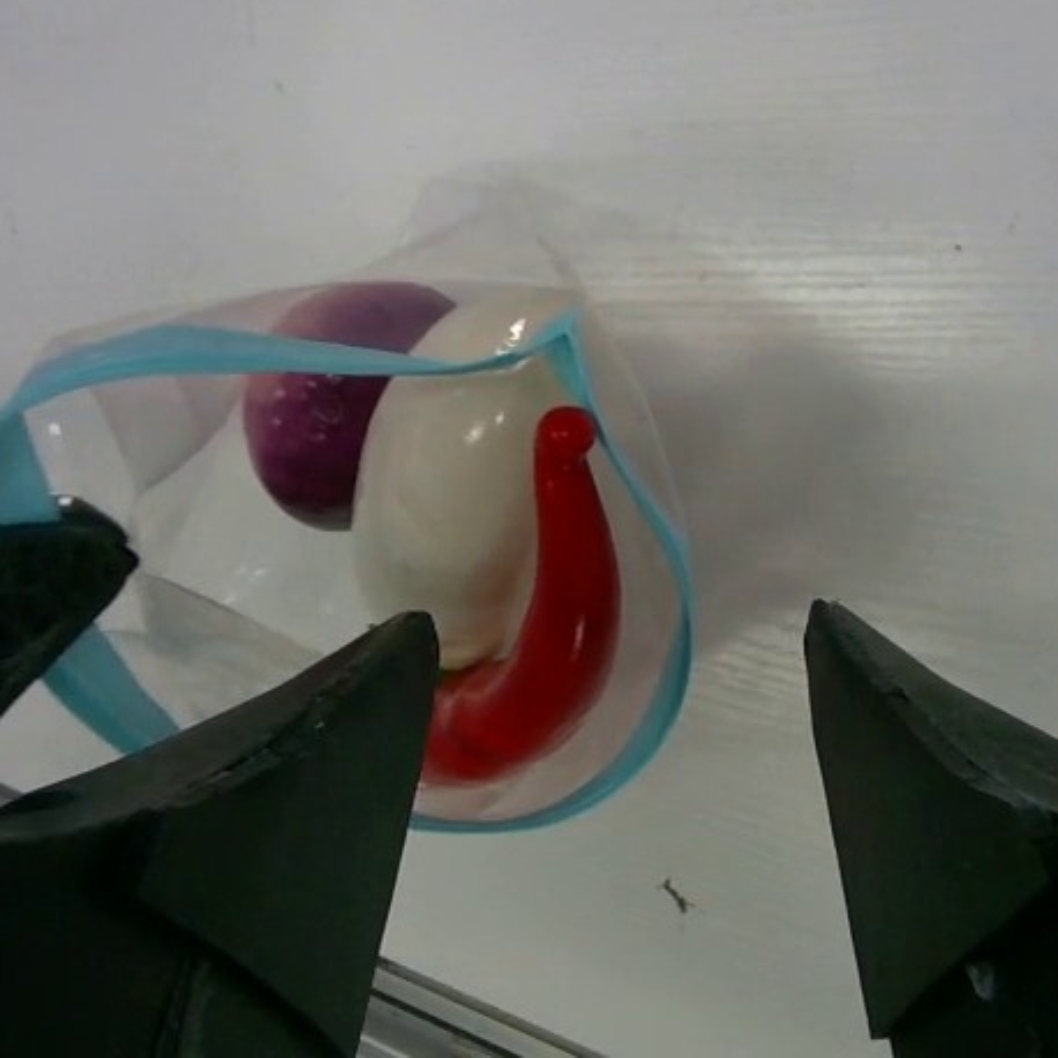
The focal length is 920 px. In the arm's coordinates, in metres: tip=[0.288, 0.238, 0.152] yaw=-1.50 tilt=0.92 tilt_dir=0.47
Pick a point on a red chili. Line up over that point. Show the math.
Red chili: pixel (511, 710)
Spot straight below the gripper: (839, 554)
Gap right in the image ≈ -0.039 m
Gap up in the image ≈ -0.023 m
Image right, in the arm's axes = (cos(yaw), sin(yaw)) = (cos(-1.50), sin(-1.50)) = (0.071, -0.997)
Image up, in the arm's axes = (-sin(yaw), cos(yaw)) = (0.997, 0.071)
Move = gap right · image right + gap up · image up = -0.039 · (0.071, -0.997) + (-0.023) · (0.997, 0.071) = (-0.026, 0.037) m
New position = tip + move = (0.288, 0.238) + (-0.026, 0.037) = (0.262, 0.275) m
Distance to move = √((-0.026)² + 0.037²) = 0.045 m
Lined up already (within 0.02 m)? 0.045 ≥ 0.02, so no
